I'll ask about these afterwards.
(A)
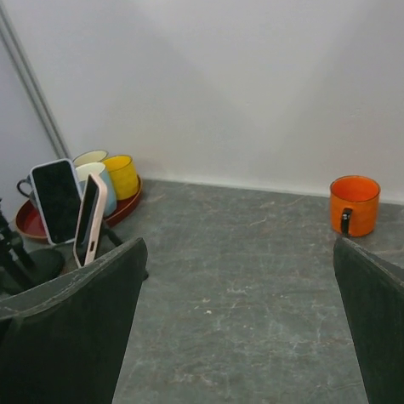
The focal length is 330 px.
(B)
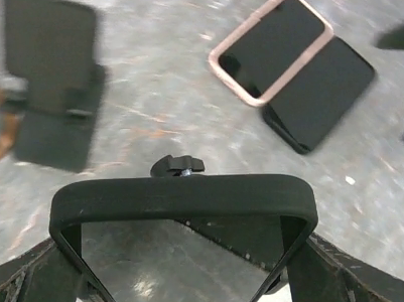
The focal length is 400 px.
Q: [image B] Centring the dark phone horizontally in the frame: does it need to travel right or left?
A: left
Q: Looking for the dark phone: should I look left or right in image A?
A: left
